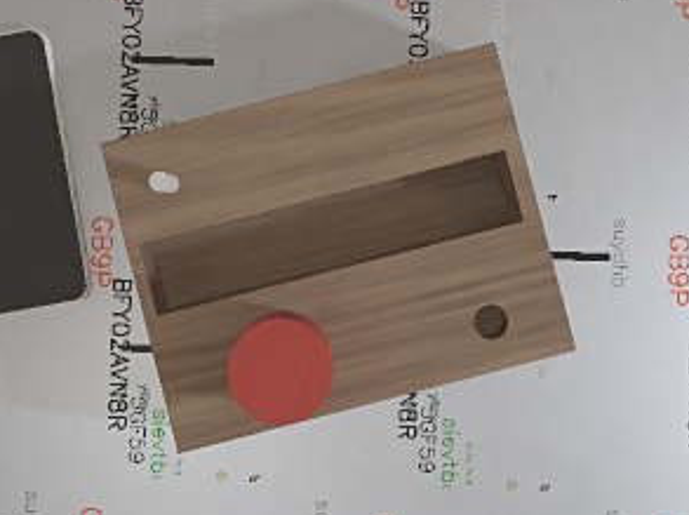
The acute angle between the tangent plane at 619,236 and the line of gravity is 90°.
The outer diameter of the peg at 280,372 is 4.9 cm.
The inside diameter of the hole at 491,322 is 1.7 cm.
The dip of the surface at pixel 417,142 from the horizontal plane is 0°.
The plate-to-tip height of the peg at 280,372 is 3.8 cm.
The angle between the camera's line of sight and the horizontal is 87°.
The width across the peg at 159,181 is 1.0 cm.
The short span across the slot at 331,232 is 3.7 cm.
